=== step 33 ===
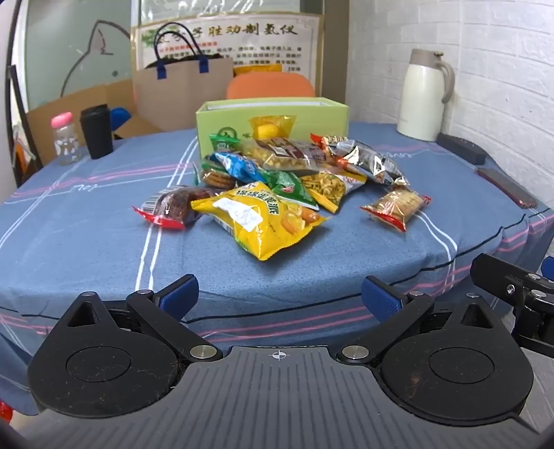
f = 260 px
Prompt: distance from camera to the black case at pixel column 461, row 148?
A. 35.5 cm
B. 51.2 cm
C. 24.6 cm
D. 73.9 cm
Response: B.

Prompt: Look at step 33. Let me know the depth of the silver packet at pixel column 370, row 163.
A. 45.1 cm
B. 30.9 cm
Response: B.

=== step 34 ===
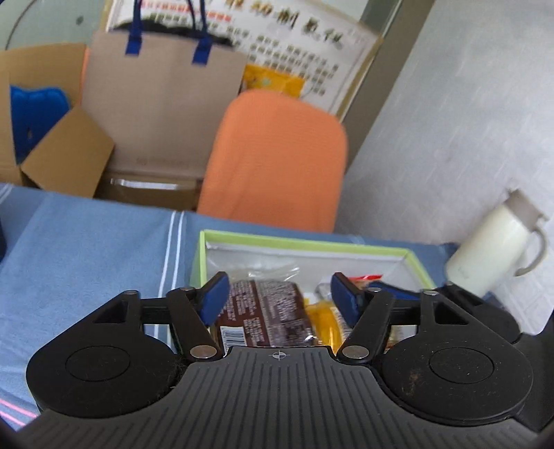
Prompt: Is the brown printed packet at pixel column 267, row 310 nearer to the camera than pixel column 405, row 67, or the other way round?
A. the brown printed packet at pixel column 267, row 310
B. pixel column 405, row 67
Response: A.

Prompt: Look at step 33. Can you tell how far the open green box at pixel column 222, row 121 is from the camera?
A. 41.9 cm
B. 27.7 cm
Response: A.

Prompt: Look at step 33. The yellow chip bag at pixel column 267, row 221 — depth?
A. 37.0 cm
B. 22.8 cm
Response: B.

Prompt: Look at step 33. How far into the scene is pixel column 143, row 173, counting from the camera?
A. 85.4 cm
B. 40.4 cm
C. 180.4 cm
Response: B.

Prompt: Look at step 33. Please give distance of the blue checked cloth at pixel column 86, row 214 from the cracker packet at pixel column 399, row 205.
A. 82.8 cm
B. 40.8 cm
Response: B.

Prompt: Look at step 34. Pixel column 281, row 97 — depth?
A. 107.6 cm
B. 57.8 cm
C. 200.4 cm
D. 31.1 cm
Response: B.

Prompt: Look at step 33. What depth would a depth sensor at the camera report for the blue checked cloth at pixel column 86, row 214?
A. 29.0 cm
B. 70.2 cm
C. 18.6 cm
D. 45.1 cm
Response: A.

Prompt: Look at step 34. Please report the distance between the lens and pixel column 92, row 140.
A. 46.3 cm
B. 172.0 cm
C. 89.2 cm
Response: A.

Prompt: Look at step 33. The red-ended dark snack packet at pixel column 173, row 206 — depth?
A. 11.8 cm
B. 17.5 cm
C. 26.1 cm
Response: C.

